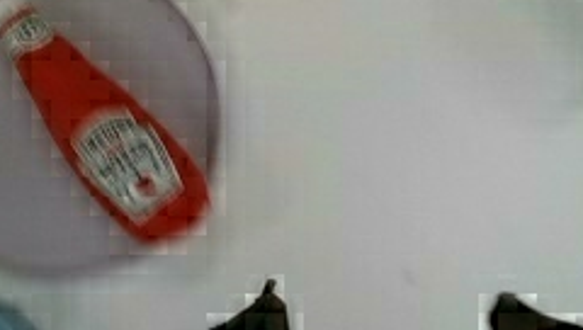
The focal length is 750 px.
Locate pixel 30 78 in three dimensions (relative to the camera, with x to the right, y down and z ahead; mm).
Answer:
(-190, -63, 536)

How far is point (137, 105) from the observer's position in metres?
0.529

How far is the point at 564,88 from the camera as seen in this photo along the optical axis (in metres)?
0.599

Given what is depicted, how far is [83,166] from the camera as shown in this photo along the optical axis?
0.526 metres

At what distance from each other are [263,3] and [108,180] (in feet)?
0.601

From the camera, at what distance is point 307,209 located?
0.579 metres

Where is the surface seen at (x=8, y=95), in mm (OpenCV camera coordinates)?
(-211, -52, 550)

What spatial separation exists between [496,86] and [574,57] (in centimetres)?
6.4

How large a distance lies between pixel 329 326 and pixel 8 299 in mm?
246

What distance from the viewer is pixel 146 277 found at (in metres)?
0.567

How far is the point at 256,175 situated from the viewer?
57.9 centimetres

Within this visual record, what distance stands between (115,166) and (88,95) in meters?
0.054

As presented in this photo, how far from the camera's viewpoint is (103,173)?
52.5cm

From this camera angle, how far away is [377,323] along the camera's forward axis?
58.0 cm

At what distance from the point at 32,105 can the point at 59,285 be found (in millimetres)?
138

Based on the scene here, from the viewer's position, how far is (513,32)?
0.599 meters

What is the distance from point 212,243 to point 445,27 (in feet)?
0.812

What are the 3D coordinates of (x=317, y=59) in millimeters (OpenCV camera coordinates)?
(20, -82, 584)
